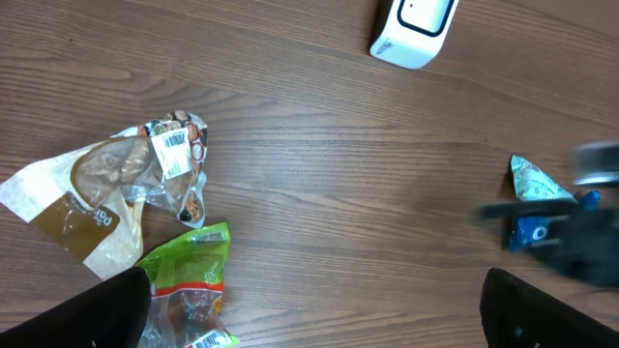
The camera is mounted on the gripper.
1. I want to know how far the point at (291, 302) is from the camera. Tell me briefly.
Maybe 43.3 cm.
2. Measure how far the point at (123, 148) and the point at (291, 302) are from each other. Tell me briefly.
I get 28.6 cm.
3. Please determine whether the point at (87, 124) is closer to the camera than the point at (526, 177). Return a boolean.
True
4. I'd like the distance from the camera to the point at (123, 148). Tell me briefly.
The point at (123, 148) sits about 33.4 cm away.
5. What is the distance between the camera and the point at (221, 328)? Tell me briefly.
Roughly 37.0 cm from the viewpoint.
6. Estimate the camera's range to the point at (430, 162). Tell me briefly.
I'd estimate 49.6 cm.
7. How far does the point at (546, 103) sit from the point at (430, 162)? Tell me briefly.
Just about 26.9 cm.
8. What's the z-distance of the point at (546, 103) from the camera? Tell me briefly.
Close to 56.2 cm.
